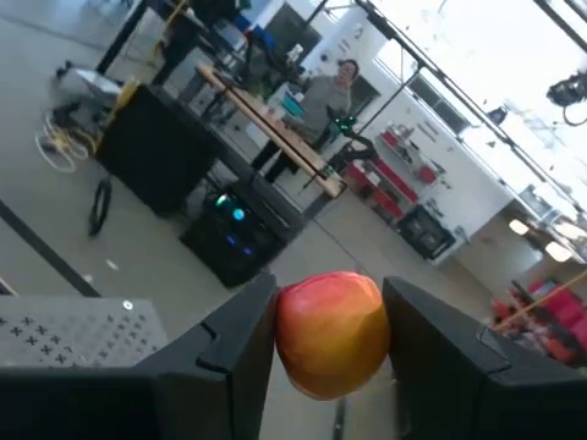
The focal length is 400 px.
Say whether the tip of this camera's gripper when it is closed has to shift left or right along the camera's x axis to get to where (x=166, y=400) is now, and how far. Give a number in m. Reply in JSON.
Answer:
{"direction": "left", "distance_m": 0.025}

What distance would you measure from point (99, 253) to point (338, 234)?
10.119ft

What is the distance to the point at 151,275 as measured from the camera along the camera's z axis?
208.9 centimetres

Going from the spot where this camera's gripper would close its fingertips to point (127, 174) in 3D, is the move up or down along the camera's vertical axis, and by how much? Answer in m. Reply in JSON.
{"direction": "up", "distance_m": 0.306}

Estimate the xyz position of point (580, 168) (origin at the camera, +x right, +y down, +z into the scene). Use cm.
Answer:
(294.3, -53.2, 398.9)

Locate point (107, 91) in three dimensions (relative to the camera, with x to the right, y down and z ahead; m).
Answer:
(-1.349, -0.933, 2.891)

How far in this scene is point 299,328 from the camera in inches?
3.60

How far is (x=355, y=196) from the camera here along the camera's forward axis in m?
4.814

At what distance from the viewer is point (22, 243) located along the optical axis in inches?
66.75

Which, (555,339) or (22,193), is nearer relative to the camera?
(22,193)

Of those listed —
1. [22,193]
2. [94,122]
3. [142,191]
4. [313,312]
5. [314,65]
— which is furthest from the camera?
[314,65]

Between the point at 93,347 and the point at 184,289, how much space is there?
1.947m

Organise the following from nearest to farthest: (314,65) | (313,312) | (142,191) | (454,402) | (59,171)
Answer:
(454,402) → (313,312) → (59,171) → (142,191) → (314,65)

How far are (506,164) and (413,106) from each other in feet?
3.893

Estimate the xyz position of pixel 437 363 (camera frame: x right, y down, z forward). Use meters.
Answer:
(0.027, 0.027, 0.073)

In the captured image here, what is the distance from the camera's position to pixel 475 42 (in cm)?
377.0

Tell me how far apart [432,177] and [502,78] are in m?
1.193

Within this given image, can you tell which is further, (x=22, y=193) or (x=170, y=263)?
(x=170, y=263)

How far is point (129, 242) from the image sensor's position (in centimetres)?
216.4

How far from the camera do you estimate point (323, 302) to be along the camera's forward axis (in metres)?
0.093

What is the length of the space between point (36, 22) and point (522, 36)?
13.848ft

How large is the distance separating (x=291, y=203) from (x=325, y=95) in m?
0.827

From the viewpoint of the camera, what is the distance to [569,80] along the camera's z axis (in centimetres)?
352.8

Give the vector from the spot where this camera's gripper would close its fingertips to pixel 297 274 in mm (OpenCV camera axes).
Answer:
(25, 438, 3225)

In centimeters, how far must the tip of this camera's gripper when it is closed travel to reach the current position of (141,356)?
29.2

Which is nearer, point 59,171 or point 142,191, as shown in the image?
point 59,171

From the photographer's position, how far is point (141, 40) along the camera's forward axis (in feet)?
11.578
